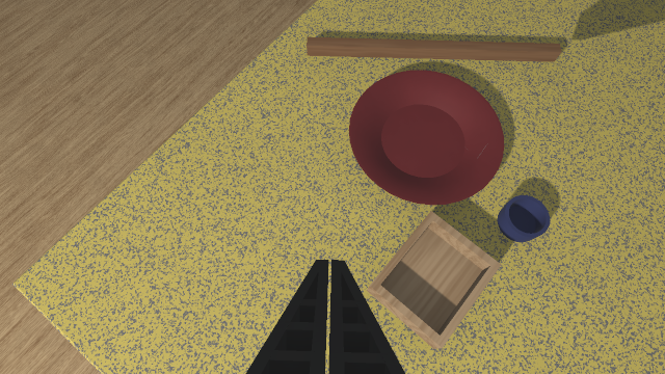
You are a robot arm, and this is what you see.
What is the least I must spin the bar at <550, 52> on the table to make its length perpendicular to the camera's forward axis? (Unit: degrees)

roughly 1 degree

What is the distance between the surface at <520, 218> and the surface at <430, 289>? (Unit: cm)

roughly 10.7 cm

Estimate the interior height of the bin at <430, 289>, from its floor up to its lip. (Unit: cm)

roughly 1.9 cm

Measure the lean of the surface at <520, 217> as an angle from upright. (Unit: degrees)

roughly 90 degrees

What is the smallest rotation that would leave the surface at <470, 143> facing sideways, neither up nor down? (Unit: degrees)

roughly 62 degrees

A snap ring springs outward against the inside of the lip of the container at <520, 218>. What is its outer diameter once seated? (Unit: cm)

roughly 3.1 cm

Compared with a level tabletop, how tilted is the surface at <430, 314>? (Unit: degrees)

roughly 0 degrees

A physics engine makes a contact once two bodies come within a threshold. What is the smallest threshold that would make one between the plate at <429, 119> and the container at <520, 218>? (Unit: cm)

roughly 2.3 cm

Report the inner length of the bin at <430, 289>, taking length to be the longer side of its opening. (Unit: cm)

roughly 7.0 cm

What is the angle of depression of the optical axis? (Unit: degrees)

roughly 67 degrees

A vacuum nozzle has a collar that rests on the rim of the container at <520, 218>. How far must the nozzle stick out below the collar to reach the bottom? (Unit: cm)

roughly 1.7 cm

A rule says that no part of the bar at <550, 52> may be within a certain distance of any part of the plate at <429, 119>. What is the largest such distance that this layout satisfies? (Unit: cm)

roughly 2.9 cm

